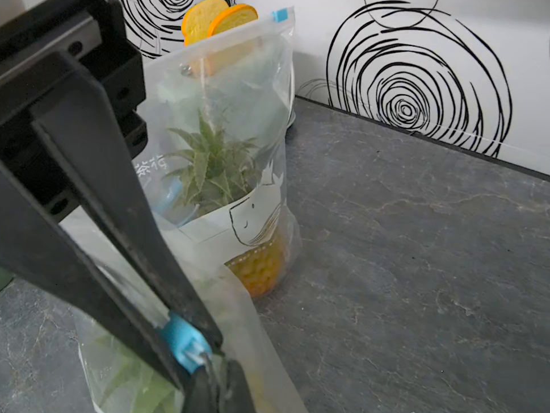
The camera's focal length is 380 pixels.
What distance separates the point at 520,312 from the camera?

43.5 cm.

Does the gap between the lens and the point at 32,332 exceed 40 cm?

Yes.

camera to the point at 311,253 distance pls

52.0 cm.

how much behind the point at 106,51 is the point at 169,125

21.8 cm.

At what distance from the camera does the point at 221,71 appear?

32.9 cm.

